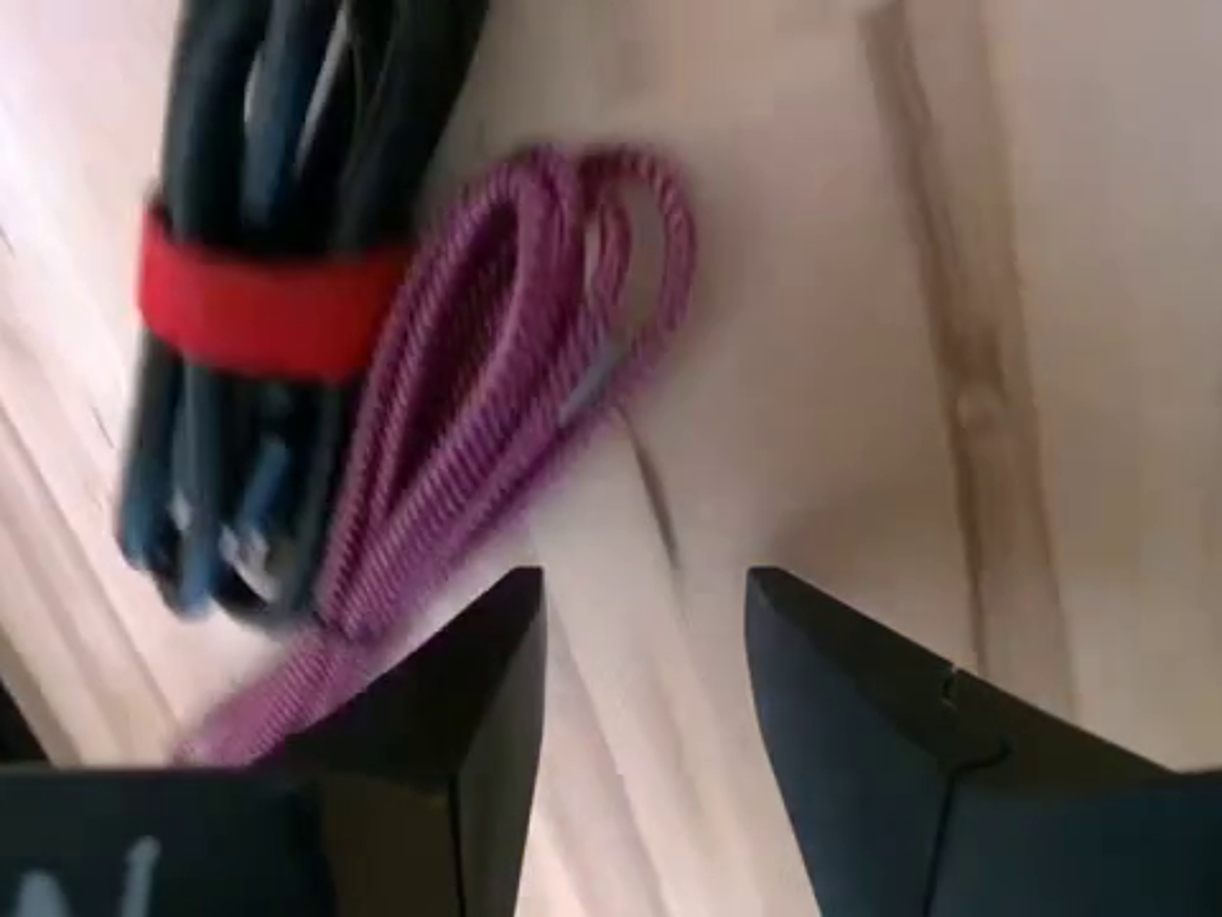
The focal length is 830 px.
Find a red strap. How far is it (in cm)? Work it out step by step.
Location: (255, 317)
Endpoints: (140, 284), (382, 319)
Span in the image = sqrt((382 - 140)**2 + (319 - 284)**2) = 245 px
Actual span ~ 2.9 cm
Distance = focal length * actual span / span in the image = 830 * 2.9 / 245 = 9.8 cm
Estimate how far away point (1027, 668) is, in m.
0.101
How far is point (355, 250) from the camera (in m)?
0.098
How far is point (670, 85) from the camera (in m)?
0.091
